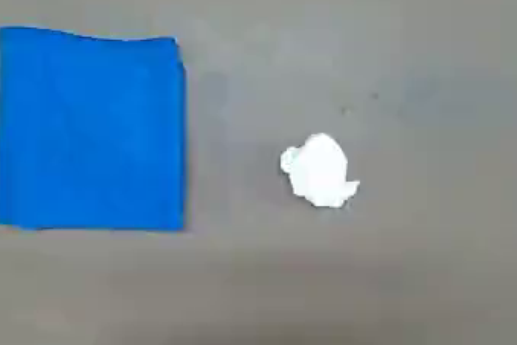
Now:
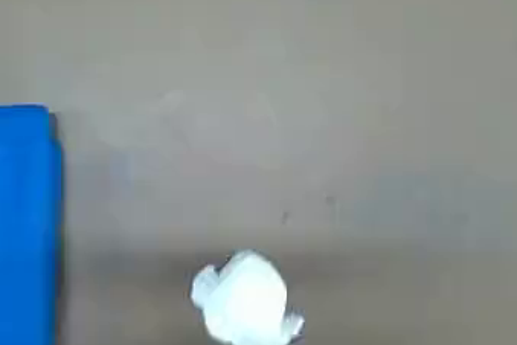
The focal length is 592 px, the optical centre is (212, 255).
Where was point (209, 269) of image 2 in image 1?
[292, 148]
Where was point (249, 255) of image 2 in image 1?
[320, 135]
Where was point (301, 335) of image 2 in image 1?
[358, 191]
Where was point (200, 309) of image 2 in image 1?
[287, 173]
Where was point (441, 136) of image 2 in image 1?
[454, 42]
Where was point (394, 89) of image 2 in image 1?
[418, 9]
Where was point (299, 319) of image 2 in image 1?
[356, 182]
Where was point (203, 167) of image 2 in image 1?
[283, 75]
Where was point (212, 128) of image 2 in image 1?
[289, 47]
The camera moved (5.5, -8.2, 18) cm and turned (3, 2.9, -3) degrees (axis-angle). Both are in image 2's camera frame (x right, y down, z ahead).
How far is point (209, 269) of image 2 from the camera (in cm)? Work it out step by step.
Same point in image 1: (292, 148)
Lens distortion: small
Corrected for the turn = (292, 148) rotated by (-3, -2.9, 3) degrees = (266, 184)
Disparity in y = 184 - 269 = -85 px
Pixels from centre = 184 - 255 = -71 px
Depth = (focal length · move down - pixels from centre · move ahead) / disparity = (592 · (-8.2) - (-71) · 18) / (-85) = (-4854.4 - (-1278)) / (-85) = -3576.4 / (-85) = 42.1 cm
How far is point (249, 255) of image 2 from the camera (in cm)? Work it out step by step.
Same point in image 1: (320, 135)
Lens distortion: small
Corrected for the turn = (320, 135) rotated by (-3, -2.9, 3) degrees = (294, 173)
Disparity in y = 173 - 255 = -82 px
Pixels from centre = 173 - 255 = -82 px
Depth = (focal length · move down - pixels from centre · move ahead) / disparity = (592 · (-8.2) - (-82) · 18) / (-82) = (-4854.4 - (-1476)) / (-82) = -3378.4 / (-82) = 41.2 cm
